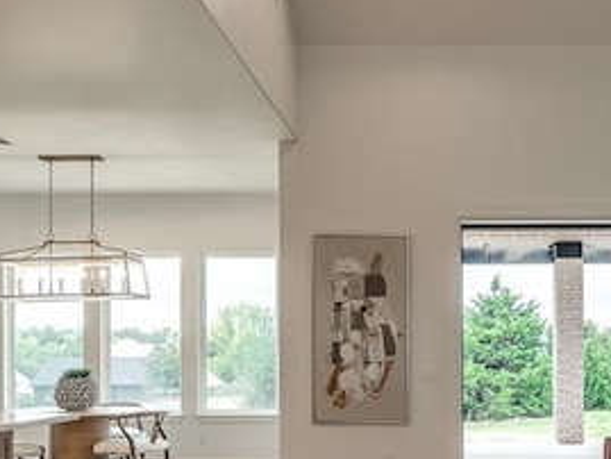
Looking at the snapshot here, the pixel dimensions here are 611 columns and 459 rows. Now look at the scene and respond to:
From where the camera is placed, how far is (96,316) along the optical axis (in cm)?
867

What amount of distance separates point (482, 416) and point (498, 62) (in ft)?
26.2

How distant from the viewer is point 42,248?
790cm

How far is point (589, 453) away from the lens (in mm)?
9554

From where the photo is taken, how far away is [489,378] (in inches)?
506

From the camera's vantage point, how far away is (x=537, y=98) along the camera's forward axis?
20.5 feet

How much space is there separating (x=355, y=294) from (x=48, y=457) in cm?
333

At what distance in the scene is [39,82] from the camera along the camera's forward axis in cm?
524

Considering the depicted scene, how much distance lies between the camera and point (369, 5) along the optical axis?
6239 mm

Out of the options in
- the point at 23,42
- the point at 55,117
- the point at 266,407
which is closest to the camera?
the point at 23,42

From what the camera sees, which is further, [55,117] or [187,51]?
[55,117]

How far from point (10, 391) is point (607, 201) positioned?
6.54m

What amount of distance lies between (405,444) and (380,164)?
227cm

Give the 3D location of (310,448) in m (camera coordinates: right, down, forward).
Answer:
(0.04, 1.77, 6.07)

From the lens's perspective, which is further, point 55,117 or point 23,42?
point 55,117

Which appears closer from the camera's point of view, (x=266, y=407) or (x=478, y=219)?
(x=478, y=219)

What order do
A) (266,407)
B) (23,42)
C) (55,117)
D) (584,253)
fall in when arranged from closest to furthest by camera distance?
(23,42) → (55,117) → (266,407) → (584,253)

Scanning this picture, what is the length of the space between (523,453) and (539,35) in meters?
5.73

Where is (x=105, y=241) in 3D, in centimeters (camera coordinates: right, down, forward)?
(-207, 19, 875)

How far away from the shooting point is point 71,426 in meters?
6.98

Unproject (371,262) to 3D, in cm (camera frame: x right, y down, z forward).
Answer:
(54, 28, 623)

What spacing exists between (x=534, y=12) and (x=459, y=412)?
10.4 ft

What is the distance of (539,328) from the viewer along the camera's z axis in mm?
12898
